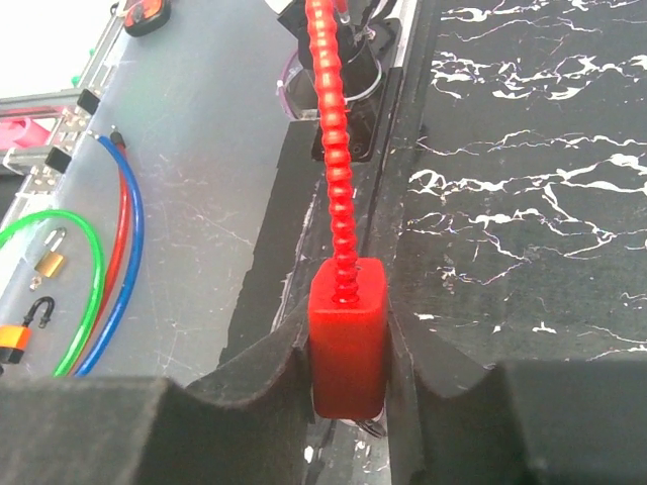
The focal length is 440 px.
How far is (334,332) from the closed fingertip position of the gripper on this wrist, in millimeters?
50

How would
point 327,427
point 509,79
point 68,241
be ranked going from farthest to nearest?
point 68,241
point 509,79
point 327,427

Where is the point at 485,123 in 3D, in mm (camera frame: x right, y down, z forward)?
(158, -116, 417)

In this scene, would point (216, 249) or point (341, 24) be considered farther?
point (216, 249)

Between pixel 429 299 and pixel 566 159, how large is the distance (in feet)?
0.569

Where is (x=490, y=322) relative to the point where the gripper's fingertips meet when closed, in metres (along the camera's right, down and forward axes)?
(0.124, 0.044, 0.193)

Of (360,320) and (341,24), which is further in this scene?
(341,24)

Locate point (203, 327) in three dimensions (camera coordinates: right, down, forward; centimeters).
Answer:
(-12.2, 8.7, 45.8)

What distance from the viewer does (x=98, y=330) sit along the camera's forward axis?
20.35 inches

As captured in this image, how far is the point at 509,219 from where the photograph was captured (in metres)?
0.369

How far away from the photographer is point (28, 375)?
0.534m

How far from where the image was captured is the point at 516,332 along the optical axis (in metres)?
0.331

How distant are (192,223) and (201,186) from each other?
51 mm

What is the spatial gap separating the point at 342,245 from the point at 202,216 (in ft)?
1.476

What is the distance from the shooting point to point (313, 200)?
0.464 metres

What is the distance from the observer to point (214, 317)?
18.02 inches

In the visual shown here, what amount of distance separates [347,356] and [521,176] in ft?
1.110

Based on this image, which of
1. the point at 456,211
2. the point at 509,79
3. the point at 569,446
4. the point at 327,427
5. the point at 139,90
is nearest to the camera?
the point at 569,446

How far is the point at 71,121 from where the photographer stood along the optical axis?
72.0 centimetres

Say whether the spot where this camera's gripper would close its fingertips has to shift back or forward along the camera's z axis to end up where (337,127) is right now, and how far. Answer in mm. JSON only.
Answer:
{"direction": "back", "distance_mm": 51}

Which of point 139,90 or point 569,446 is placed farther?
point 139,90

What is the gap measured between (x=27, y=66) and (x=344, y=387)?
3.416ft

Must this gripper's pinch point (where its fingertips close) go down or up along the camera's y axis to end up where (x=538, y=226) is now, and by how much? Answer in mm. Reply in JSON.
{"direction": "up", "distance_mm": 34}

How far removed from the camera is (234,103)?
0.585 meters

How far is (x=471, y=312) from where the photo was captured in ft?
1.153

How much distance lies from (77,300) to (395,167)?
1.368 feet

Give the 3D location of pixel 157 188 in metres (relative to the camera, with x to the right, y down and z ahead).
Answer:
(-0.211, -0.069, 0.578)
